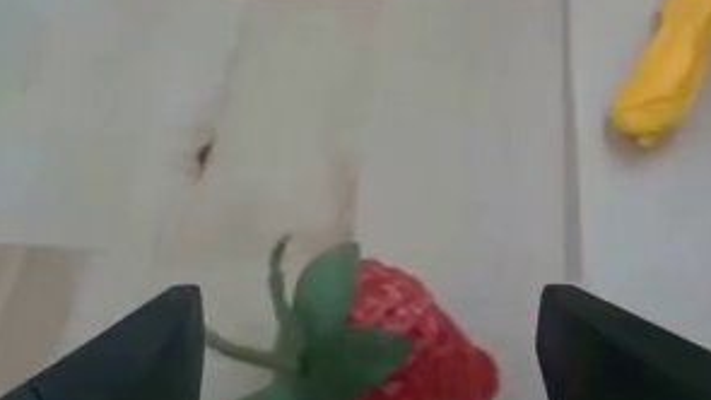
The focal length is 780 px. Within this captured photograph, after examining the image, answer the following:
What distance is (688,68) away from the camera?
6.49 inches

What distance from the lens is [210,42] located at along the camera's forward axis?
181 millimetres

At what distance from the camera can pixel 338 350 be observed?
112 mm

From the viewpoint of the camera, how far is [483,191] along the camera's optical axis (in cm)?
15.8

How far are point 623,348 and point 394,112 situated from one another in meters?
0.093

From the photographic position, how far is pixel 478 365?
0.410 feet

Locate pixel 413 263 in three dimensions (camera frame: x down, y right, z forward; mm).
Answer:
(12, 11, 150)

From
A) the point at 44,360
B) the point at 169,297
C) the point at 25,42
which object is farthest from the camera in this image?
the point at 25,42

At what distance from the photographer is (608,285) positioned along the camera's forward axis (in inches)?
5.79

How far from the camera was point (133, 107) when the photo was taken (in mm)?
172

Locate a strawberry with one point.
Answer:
(367, 374)

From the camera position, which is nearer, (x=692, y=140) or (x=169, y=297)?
(x=169, y=297)

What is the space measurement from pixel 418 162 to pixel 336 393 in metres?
0.063

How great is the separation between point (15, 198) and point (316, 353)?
84 millimetres

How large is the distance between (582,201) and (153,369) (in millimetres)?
103

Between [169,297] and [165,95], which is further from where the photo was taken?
[165,95]

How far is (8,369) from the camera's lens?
0.140m

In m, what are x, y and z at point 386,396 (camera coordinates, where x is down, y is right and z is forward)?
(0.028, 0.004, 0.112)
